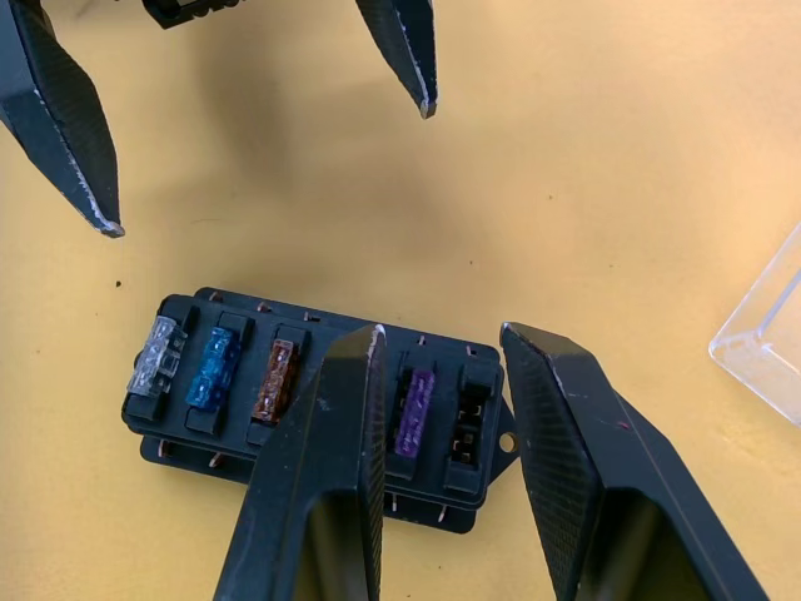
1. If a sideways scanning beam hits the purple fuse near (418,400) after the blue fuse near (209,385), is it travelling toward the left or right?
Right
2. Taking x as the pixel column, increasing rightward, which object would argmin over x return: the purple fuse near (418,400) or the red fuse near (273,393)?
The red fuse
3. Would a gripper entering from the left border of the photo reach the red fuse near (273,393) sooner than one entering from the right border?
Yes
